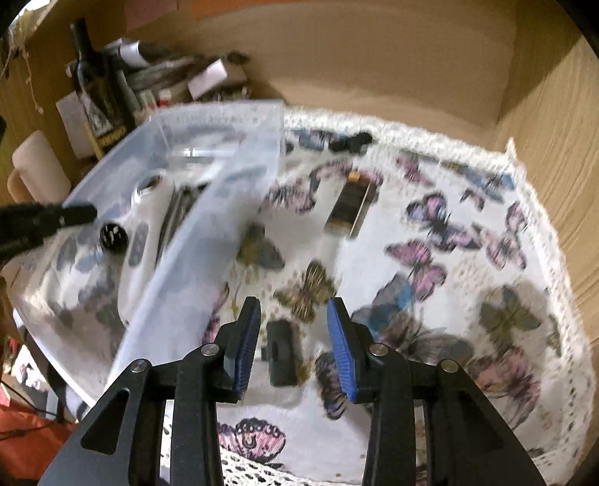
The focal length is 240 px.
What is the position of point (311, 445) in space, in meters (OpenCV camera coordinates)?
(0.008, 0.113, 0.099)

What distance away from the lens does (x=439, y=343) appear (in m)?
0.133

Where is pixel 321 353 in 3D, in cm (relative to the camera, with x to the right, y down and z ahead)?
(1.4, 6.8, 13.6)

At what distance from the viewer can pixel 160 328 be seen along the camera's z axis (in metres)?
0.092

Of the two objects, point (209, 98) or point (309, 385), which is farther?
point (209, 98)

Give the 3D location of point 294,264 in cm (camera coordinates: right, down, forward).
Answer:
(-0.4, 1.6, 17.8)

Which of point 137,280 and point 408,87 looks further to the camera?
point 408,87

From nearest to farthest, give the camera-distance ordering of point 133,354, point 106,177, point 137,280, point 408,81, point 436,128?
1. point 133,354
2. point 137,280
3. point 106,177
4. point 408,81
5. point 436,128

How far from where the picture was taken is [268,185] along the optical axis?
22.7 cm

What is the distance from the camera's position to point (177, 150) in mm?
259

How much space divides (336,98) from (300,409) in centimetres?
40.0

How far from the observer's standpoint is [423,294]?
0.158 meters

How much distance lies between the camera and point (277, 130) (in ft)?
0.677

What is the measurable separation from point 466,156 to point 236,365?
13.61 inches

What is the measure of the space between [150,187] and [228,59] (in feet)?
0.806

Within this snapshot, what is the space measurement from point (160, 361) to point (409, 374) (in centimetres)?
10.8

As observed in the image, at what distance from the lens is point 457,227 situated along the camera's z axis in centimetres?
19.6

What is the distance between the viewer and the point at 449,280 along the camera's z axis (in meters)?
0.163

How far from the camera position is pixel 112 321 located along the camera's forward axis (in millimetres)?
144

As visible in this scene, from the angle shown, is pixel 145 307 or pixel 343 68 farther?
pixel 343 68

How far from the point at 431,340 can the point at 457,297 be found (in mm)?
44

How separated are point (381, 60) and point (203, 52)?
0.988ft

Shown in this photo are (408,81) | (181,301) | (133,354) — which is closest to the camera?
(133,354)
